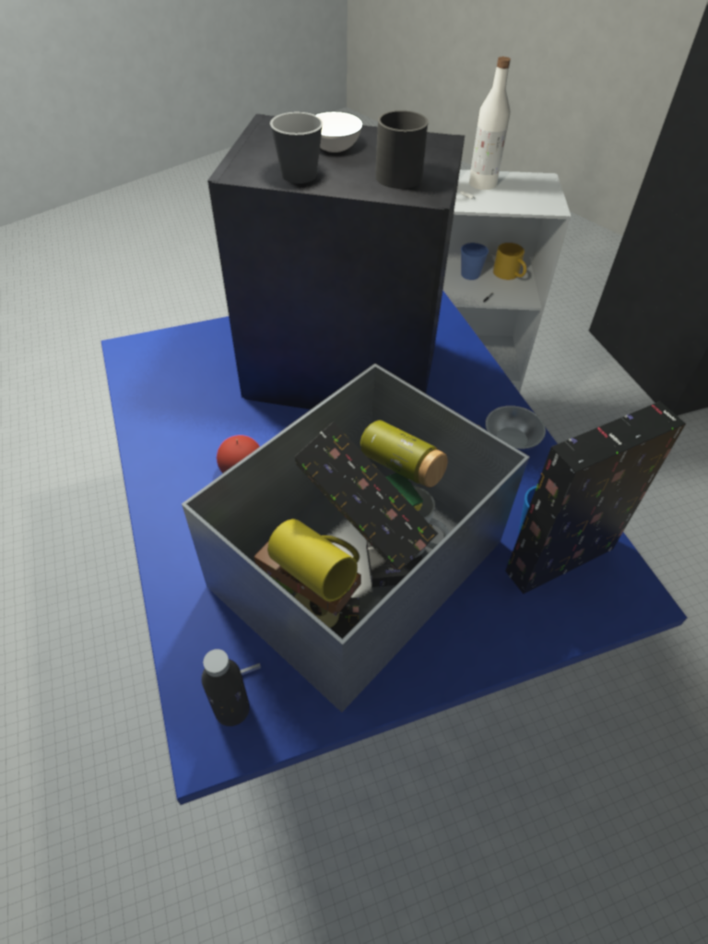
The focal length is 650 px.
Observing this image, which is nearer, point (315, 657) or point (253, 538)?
point (315, 657)

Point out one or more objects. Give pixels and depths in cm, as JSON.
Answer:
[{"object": "box", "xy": [365, 497], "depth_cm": 88.5}]

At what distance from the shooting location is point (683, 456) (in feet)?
7.54

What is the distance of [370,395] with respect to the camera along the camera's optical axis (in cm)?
111.8

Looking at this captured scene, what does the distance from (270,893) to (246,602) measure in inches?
35.12

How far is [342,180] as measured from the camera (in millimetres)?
1003

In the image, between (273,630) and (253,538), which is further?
(253,538)

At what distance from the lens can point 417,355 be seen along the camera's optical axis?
116.2 centimetres

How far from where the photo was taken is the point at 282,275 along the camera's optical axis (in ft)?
3.58

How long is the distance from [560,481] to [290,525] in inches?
14.64

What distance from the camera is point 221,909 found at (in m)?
1.42

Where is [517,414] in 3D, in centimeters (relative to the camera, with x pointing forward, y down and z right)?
(129.0, -11.4, 32.4)

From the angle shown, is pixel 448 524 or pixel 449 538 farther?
pixel 448 524

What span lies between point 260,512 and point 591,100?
9.634 ft

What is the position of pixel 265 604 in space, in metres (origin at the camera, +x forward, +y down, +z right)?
(0.885, 0.179, -0.121)

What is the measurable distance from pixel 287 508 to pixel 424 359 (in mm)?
361

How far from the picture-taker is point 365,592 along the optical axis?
105.1 cm

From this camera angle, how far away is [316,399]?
129.6 cm
